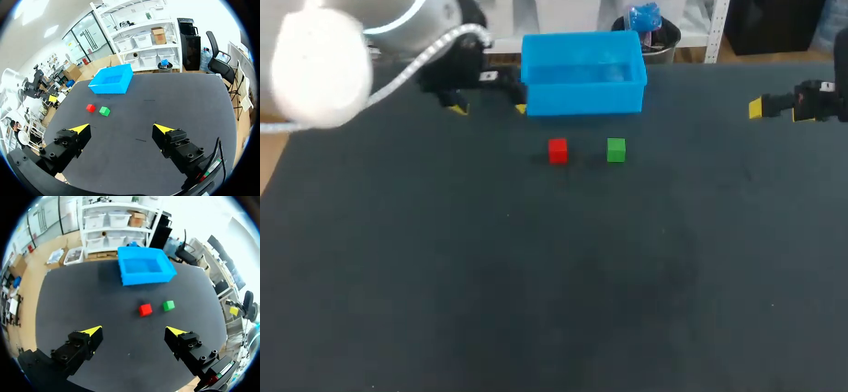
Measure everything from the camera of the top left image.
From the camera's viewpoint, the farther of point (146, 43) and the green cube at (105, 111) is point (146, 43).
Given the blue box at (111, 84) and point (161, 46), the farther one from the lens is point (161, 46).
Measured from the camera, point (170, 91) is 32.5 cm away.
The image puts point (70, 108) at a depth of 52.4 cm.
Measured point to point, the green cube at (105, 111) and the blue box at (111, 84) are 12.7 cm apart.
The depth of point (115, 159) is 22.5 cm.
The distance between the lens and point (58, 124) is 46.2 cm.
